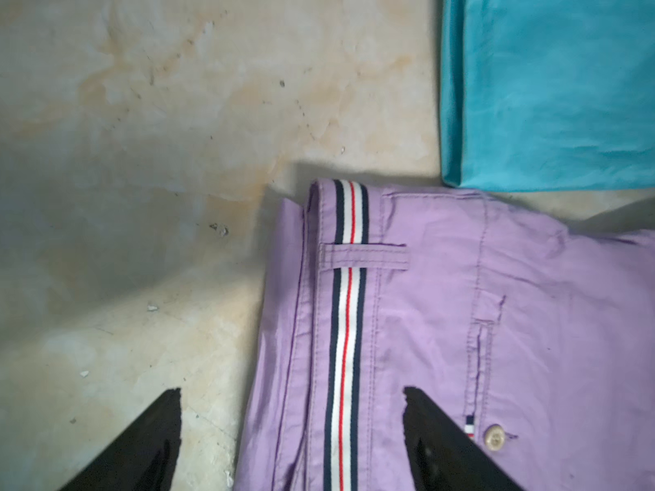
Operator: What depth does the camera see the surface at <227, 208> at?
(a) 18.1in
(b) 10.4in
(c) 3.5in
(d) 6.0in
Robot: (d) 6.0in
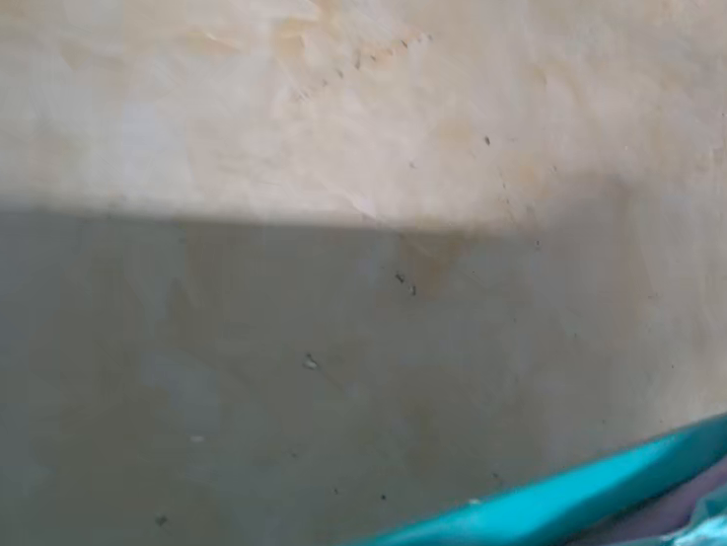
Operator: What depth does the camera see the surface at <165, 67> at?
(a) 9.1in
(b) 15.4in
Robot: (a) 9.1in
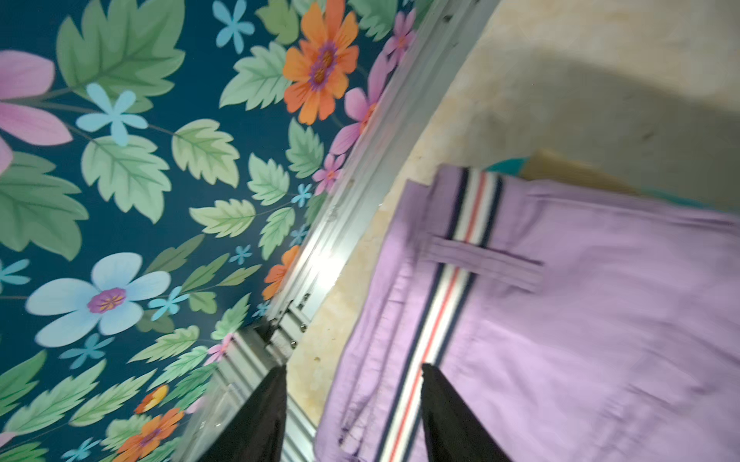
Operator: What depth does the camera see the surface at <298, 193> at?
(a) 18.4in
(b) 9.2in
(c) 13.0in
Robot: (c) 13.0in
